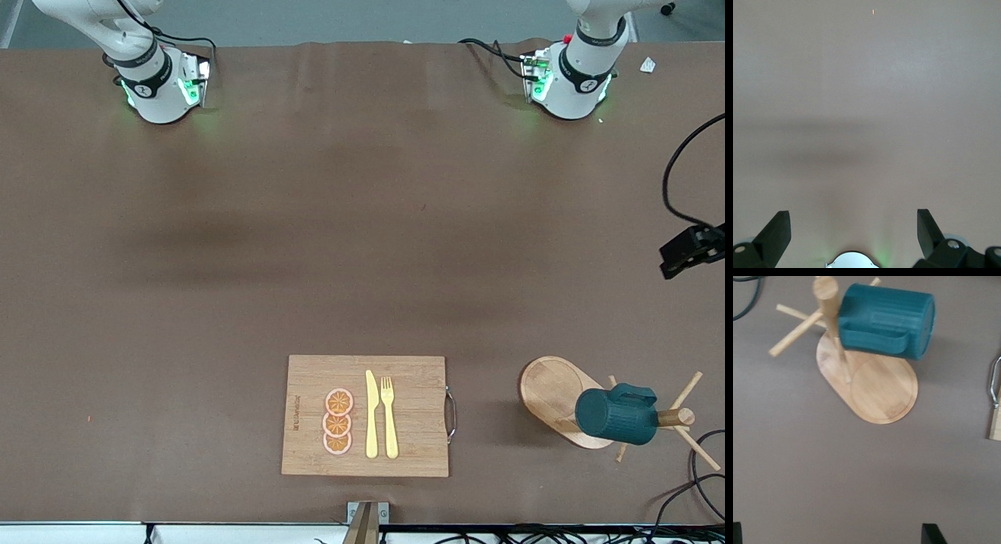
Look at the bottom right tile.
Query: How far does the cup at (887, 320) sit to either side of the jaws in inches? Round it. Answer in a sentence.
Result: Laterally, the cup at (887, 320) lies away from the gripper tips by 2 in right.
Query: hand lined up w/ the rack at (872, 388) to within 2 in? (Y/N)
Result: N.
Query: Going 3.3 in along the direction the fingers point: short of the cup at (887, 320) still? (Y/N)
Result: Y.
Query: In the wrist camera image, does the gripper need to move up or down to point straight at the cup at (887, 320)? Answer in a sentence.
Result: For the fingers to point right at the cup at (887, 320), the wrist-cam view says move up.
